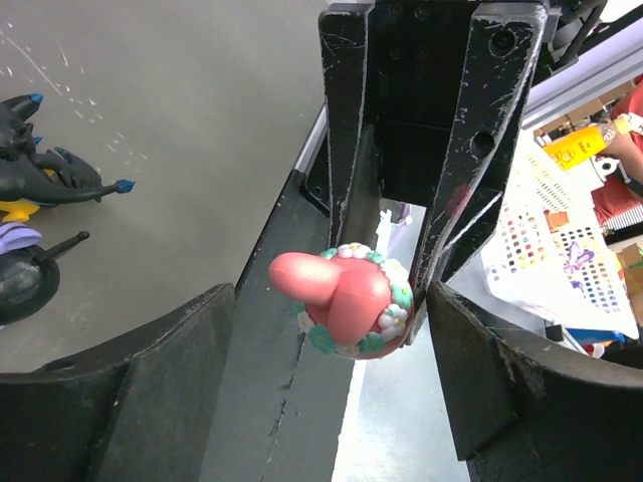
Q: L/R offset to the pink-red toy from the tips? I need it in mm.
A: 8 millimetres right or so.
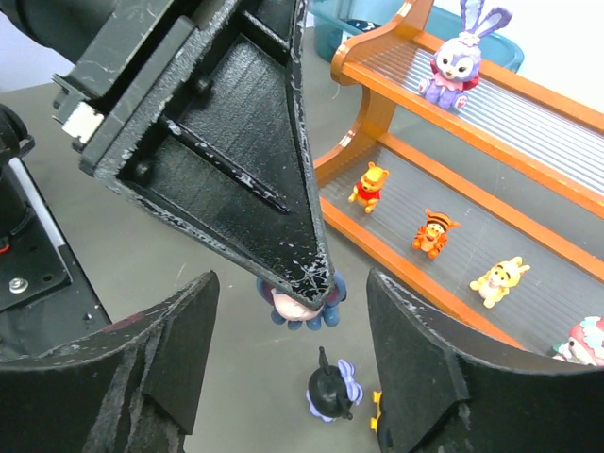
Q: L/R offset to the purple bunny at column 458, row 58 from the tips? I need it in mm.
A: 126 millimetres right or so.
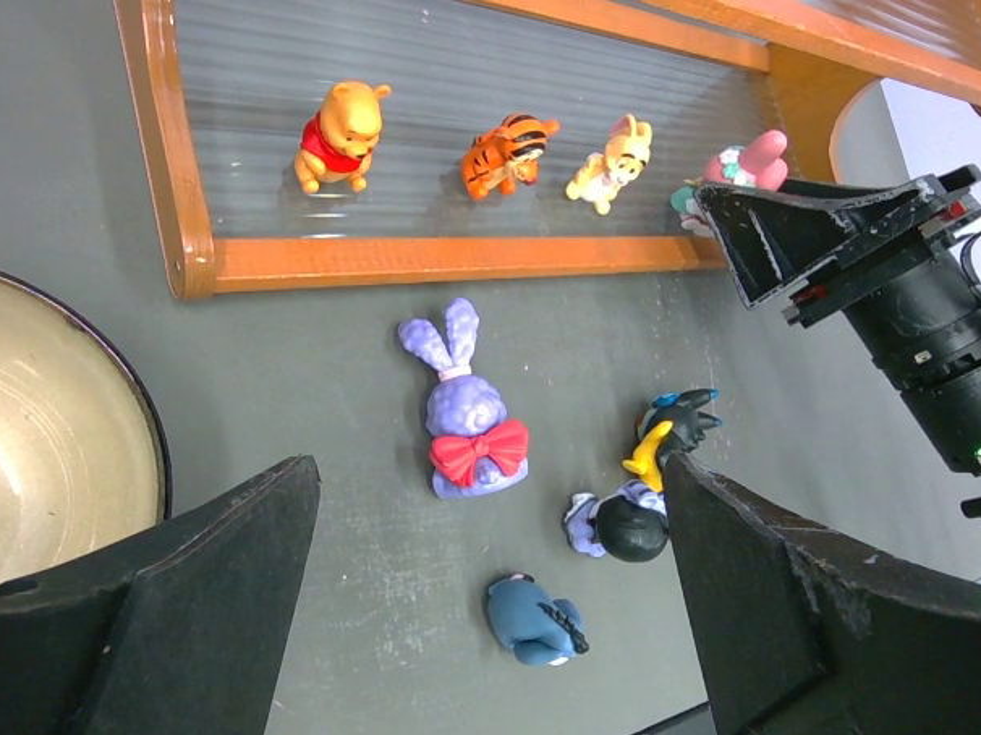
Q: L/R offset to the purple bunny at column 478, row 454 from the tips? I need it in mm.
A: 4 millimetres left or so.
